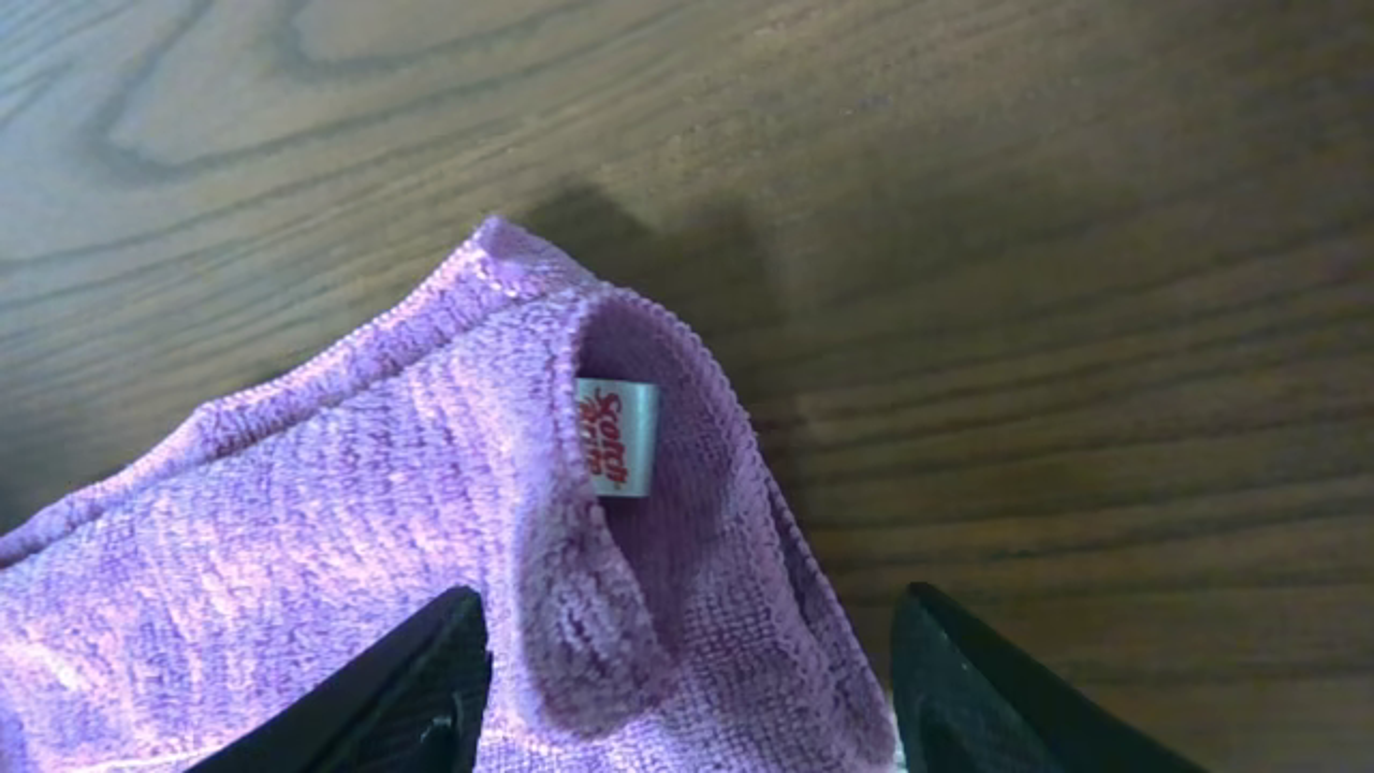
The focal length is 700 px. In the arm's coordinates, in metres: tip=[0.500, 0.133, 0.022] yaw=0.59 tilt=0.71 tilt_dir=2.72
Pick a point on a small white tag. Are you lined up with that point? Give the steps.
Small white tag: pixel (617, 404)
Where the gripper would land if lowered straight down: (714, 624)
Error right in the image ≈ -0.012 m
Error up in the image ≈ 0.034 m
Image right, in the arm's axes = (cos(yaw), sin(yaw)) = (cos(0.59), sin(0.59)) = (0.831, 0.556)
Image up, in the arm's axes = (-sin(yaw), cos(yaw)) = (-0.556, 0.831)
Move = error right * image right + error up * image up = -0.012 * (0.831, 0.556) + 0.034 * (-0.556, 0.831) = (-0.029, 0.022) m
New position = tip + move = (0.500, 0.133) + (-0.029, 0.022) = (0.471, 0.155) m
Length of the move = sqrt((-0.029)^2 + 0.022^2) = 0.036 m
Lined up (within 0.02 m)? 0.036 >= 0.02, so no
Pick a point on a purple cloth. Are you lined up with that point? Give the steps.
Purple cloth: pixel (374, 482)
Where the gripper would land if lowered straight down: (714, 624)
Error right in the image ≈ -0.065 m
Error up in the image ≈ 0.022 m
Image right, in the arm's axes = (cos(yaw), sin(yaw)) = (cos(0.59), sin(0.59)) = (0.831, 0.556)
Image up, in the arm's axes = (-sin(yaw), cos(yaw)) = (-0.556, 0.831)
Move = error right * image right + error up * image up = -0.065 * (0.831, 0.556) + 0.022 * (-0.556, 0.831) = (-0.066, -0.018) m
New position = tip + move = (0.500, 0.133) + (-0.066, -0.018) = (0.434, 0.115) m
Length of the move = sqrt((-0.066)^2 + (-0.018)^2) = 0.068 m
Lined up (within 0.02 m)? 0.068 >= 0.02, so no
